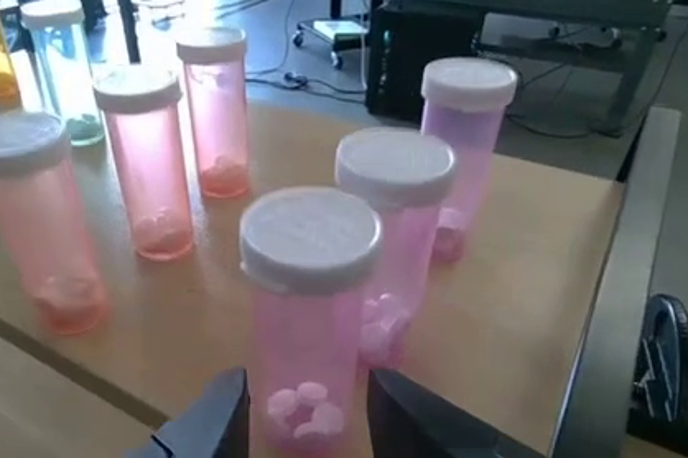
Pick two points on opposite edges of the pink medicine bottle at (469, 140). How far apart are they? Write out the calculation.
True size ≈ 5.3 cm
Edge pixels: (469, 58), (469, 226)
Size in the image = 226 − 58 = 168 px
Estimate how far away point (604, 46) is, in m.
2.722
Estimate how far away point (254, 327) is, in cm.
16.8
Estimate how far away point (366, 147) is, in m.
0.123
